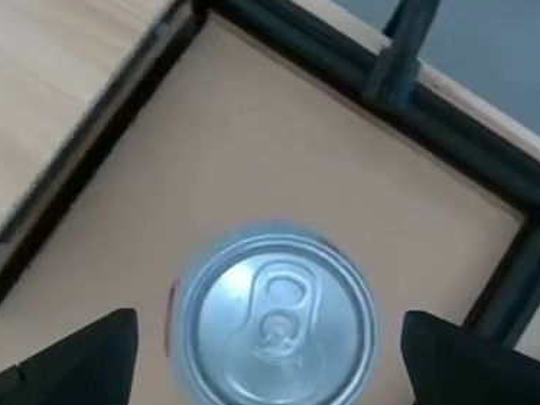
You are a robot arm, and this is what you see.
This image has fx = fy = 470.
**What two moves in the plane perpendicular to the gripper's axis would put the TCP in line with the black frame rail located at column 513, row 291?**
Right 14.2 cm, down 5.3 cm

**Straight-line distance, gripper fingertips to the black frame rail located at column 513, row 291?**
About 20.0 cm

